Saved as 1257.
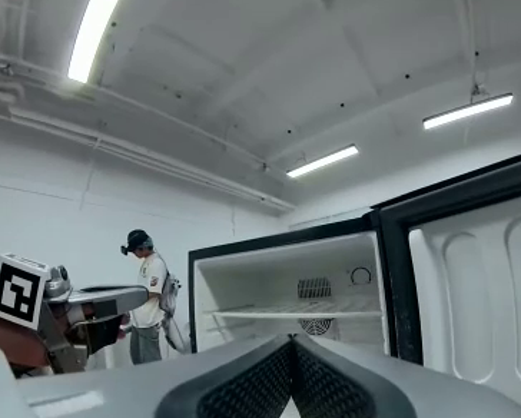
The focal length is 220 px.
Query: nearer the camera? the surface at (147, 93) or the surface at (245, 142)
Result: the surface at (147, 93)
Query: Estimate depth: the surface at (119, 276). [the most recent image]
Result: roughly 2.66 m
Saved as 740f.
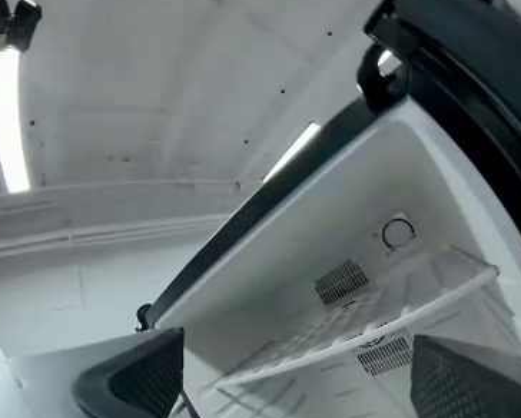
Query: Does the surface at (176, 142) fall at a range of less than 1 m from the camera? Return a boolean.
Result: false
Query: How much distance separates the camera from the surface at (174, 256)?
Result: roughly 3.36 m
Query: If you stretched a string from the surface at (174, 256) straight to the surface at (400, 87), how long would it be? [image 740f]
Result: roughly 3.67 m
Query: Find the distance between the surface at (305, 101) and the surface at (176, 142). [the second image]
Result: roughly 2.26 m
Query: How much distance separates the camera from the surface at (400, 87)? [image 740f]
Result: roughly 0.10 m
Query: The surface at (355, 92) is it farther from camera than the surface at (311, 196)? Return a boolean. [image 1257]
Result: false
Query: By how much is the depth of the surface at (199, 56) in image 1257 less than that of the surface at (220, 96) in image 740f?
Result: 0.41 m
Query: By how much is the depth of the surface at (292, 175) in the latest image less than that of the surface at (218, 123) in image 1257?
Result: 3.66 m
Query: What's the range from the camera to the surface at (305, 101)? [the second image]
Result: roughly 3.66 m
